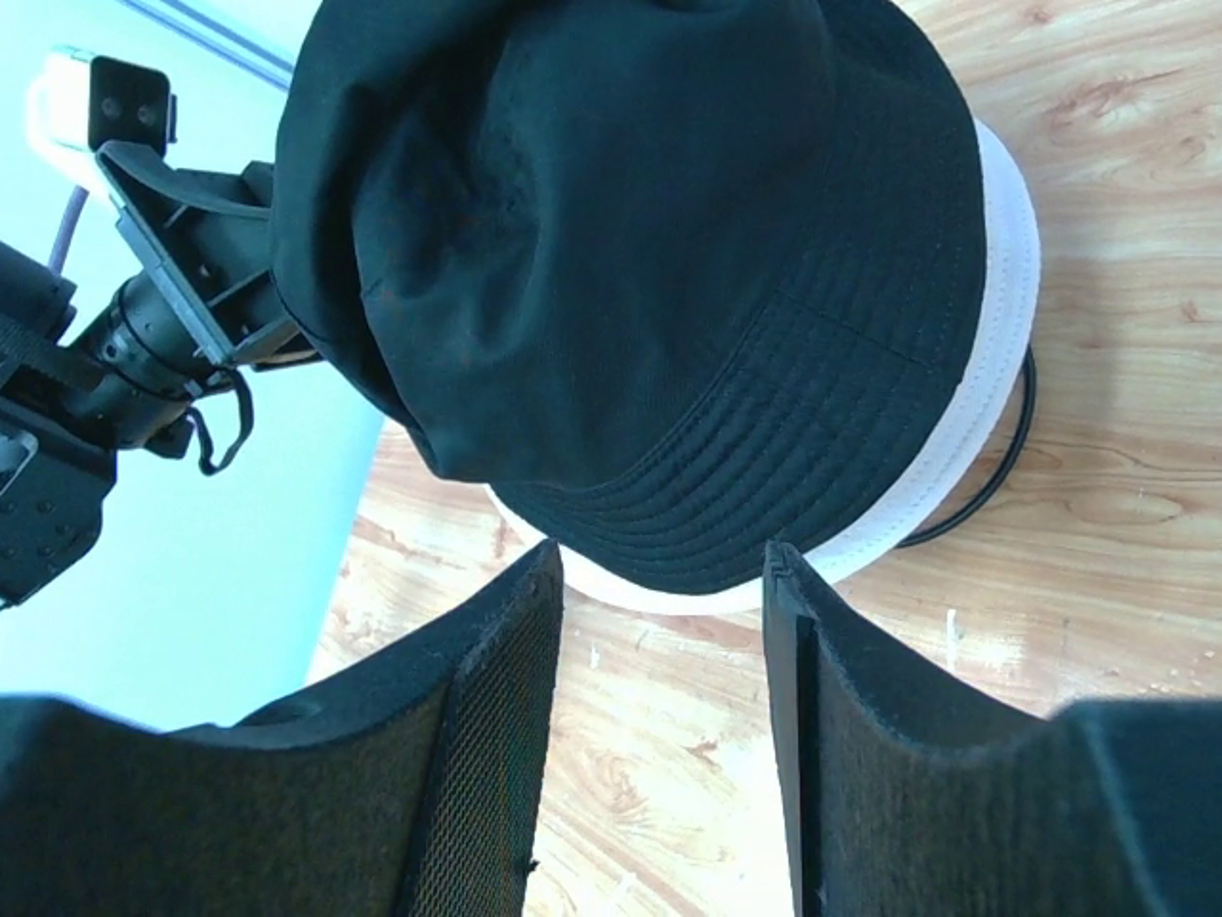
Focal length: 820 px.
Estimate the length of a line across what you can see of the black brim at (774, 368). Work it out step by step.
Actual size ≈ 18.7 cm
Edges: (631, 581), (960, 93)
Size in pixels = √((960 − 631)² + (581 − 93)²) = 589 px
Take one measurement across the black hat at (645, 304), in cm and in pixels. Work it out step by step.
Actual size ≈ 21.8 cm
Edges: (287, 304), (1032, 304)
Size in pixels = 1032 − 287 = 745 px
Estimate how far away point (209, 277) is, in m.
0.341
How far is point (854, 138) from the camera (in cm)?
22.5
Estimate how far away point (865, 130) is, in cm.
22.6
